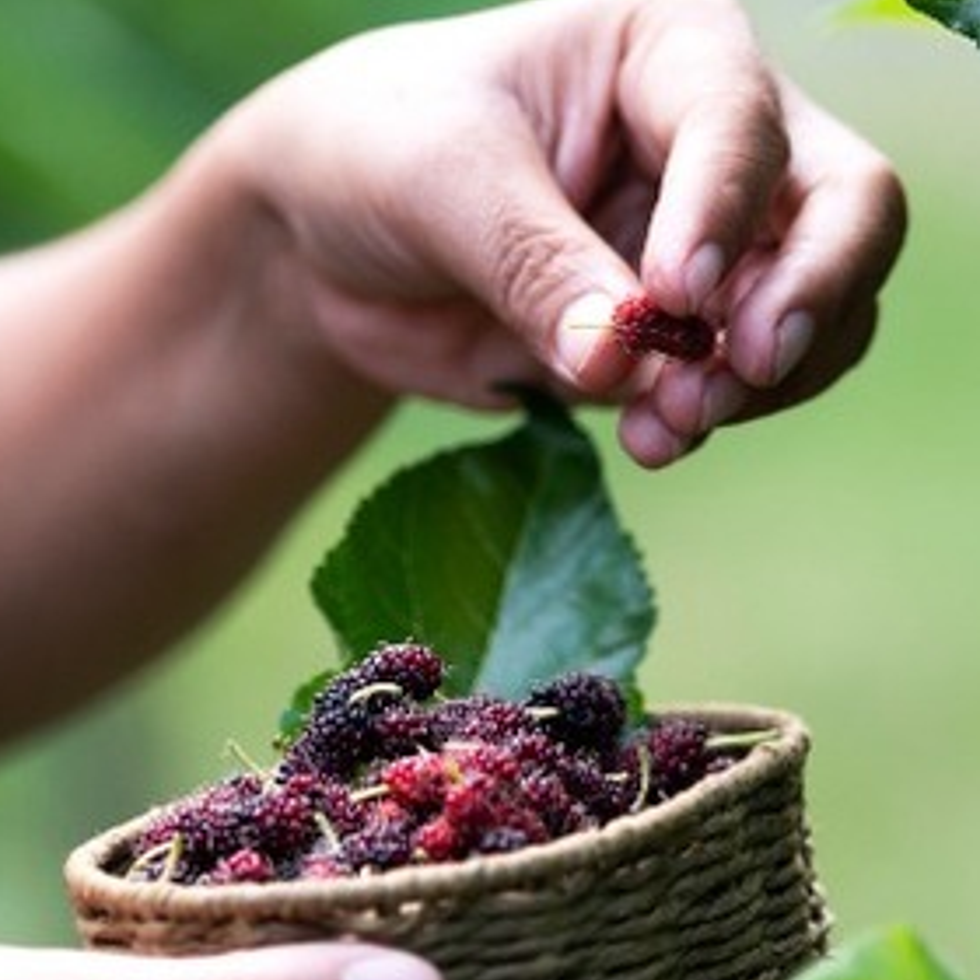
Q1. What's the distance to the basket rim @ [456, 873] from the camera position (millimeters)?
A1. About 831 millimeters from the camera.

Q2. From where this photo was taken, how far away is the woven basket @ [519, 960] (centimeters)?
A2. Approximately 84.2 centimeters.

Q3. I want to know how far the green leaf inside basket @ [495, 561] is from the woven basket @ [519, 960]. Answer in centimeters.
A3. Roughly 17.0 centimeters in a straight line.

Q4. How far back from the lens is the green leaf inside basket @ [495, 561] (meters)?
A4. About 0.999 meters from the camera.

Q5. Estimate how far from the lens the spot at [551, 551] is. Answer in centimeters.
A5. 99.7 centimeters.

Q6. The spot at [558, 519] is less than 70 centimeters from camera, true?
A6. nope

